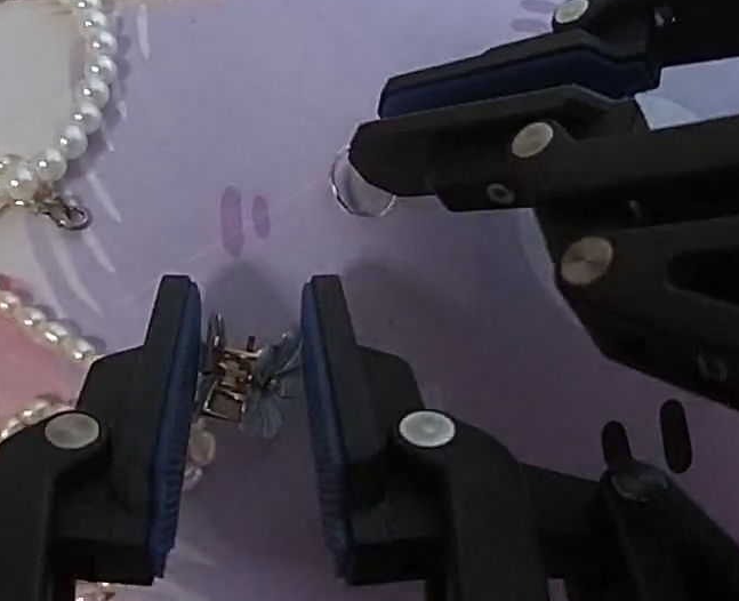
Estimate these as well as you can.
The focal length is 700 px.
### Camera-to-point at (207, 314) range in metres? A rough figure will do.
0.14 m

### The point at (223, 520) — depth in metres? A rough figure will do.
0.13 m

### What distance separates the small gold hair clip near (231, 374) from the camera in metres? A rough figure will do.
0.14 m

